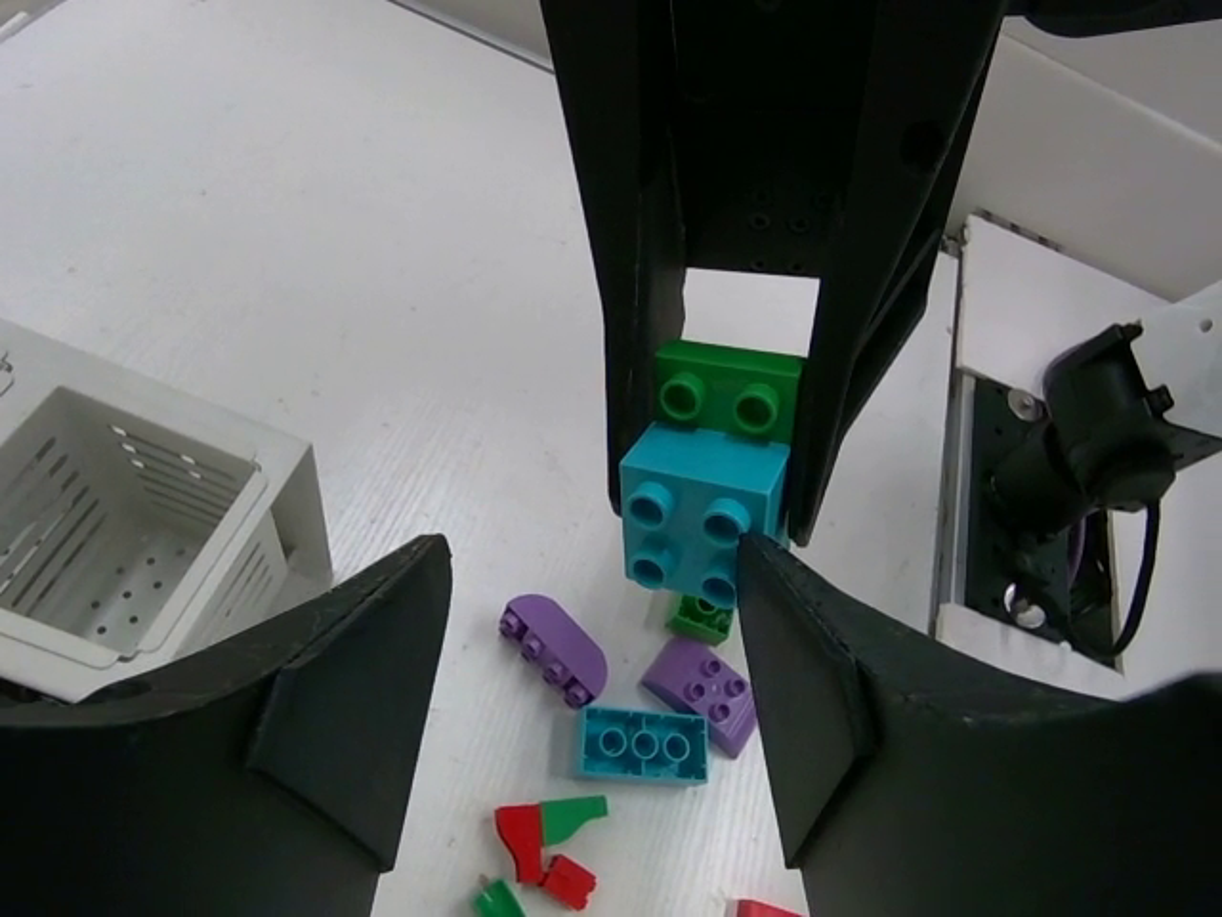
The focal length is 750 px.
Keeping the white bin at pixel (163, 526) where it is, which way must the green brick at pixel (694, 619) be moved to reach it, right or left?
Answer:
left
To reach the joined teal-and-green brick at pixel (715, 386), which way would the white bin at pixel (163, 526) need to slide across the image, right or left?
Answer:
right
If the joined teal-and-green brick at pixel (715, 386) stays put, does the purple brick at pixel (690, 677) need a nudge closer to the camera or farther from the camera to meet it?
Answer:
closer
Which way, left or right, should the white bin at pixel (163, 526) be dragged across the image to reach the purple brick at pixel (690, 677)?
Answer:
right
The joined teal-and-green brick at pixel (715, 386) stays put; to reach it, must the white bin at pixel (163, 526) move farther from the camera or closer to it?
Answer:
closer
